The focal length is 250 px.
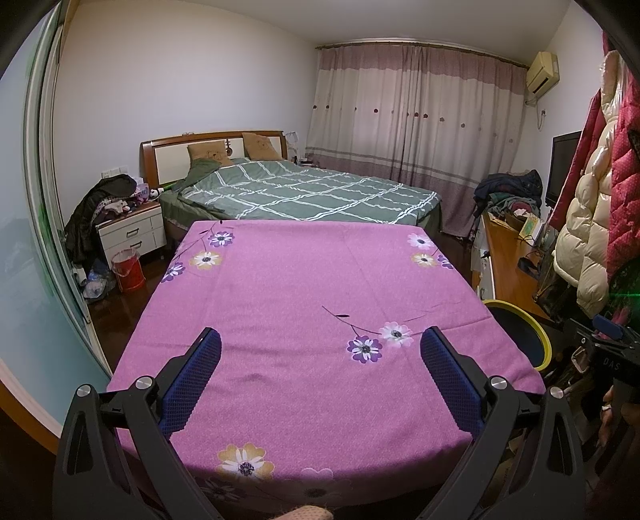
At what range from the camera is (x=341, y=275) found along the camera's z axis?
466 millimetres

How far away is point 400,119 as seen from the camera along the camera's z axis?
105.67 inches

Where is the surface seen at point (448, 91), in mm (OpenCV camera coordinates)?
(1621, -2121, 2175)

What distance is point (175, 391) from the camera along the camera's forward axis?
64 mm

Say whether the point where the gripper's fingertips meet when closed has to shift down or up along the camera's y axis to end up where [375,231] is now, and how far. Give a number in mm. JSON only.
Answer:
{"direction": "up", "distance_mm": 117}

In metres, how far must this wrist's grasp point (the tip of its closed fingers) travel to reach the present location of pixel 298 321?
0.23

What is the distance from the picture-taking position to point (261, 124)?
2.69m

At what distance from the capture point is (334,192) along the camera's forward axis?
1.82 m

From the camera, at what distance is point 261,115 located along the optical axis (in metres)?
2.62

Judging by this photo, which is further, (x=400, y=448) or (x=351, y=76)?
(x=351, y=76)

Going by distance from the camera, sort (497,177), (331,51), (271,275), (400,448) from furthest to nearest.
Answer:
(331,51), (497,177), (271,275), (400,448)

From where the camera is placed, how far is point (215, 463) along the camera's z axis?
0.16m

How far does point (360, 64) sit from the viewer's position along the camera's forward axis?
259.7 cm

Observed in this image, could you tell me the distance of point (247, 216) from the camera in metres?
1.25

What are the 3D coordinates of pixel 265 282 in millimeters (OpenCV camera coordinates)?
(-91, 35, 426)

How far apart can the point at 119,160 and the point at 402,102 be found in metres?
3.27

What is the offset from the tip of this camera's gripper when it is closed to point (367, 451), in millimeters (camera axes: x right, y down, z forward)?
(49, 150, 55)

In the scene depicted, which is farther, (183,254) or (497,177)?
(497,177)

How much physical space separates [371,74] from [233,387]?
12.149 feet

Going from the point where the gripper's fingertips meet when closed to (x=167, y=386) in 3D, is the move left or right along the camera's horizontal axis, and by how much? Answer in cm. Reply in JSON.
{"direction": "left", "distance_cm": 5.1}

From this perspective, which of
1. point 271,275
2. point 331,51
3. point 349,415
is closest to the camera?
point 349,415

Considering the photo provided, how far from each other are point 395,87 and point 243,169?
226.0cm

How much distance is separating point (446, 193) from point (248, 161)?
2.37 m

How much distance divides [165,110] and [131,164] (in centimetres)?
61.0

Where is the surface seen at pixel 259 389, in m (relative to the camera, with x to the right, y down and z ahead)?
(-0.065, 0.142, 0.244)

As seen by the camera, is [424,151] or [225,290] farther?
[424,151]

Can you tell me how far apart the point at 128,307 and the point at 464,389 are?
1.86 m
